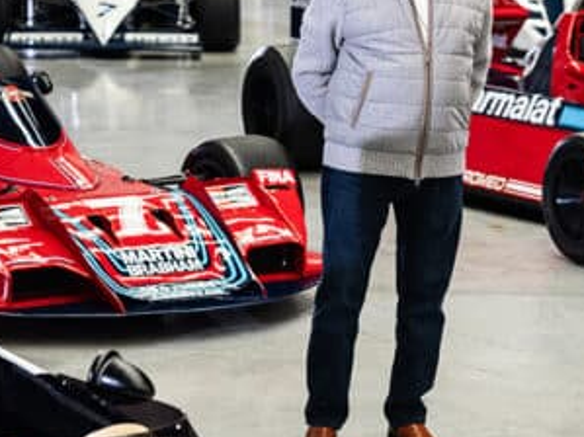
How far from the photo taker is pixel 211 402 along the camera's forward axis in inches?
245

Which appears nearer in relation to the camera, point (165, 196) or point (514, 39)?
point (165, 196)

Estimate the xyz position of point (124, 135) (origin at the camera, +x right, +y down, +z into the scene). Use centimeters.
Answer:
(-100, -50, 1161)

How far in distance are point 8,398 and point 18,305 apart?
2954 mm

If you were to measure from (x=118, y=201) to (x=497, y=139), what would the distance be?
105 inches

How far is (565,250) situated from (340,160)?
328 centimetres

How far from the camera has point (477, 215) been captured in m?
9.51

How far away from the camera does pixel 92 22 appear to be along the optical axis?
1540 centimetres

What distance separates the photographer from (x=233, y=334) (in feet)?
23.3

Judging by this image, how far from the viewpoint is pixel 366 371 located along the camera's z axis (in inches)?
264

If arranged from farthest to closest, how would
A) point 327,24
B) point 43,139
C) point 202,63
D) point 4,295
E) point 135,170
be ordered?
point 202,63 → point 135,170 → point 43,139 → point 4,295 → point 327,24

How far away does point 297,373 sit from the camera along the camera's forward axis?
6616mm

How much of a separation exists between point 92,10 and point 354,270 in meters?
10.3

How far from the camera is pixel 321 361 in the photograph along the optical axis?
549 cm

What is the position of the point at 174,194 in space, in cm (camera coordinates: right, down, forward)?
(-45, -9, 747)

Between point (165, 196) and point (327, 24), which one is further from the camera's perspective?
point (165, 196)

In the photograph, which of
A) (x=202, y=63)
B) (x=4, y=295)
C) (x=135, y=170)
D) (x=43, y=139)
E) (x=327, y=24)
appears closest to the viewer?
(x=327, y=24)

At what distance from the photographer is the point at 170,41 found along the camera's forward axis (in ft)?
51.4

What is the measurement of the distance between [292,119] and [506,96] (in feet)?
4.27

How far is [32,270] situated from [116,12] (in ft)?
28.9

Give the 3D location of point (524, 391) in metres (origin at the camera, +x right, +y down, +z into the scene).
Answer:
(0.76, 0.56, 6.49)

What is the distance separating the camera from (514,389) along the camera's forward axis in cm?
651

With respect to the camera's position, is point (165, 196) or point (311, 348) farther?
point (165, 196)
